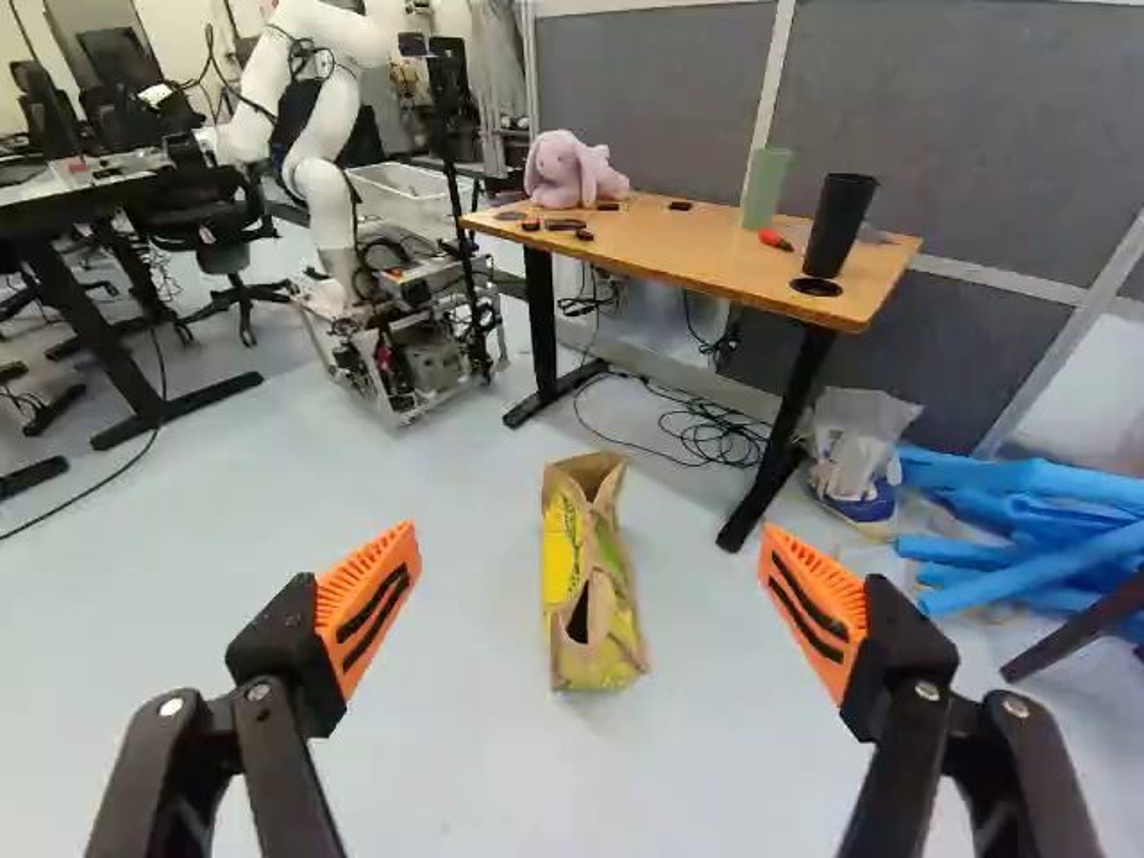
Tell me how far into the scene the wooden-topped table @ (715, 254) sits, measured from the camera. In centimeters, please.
94
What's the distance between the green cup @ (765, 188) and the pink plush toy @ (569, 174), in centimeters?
53
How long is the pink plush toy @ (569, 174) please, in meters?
0.26
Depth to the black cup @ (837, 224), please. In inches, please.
30
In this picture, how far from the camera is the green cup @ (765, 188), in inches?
40
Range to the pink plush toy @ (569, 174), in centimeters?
118
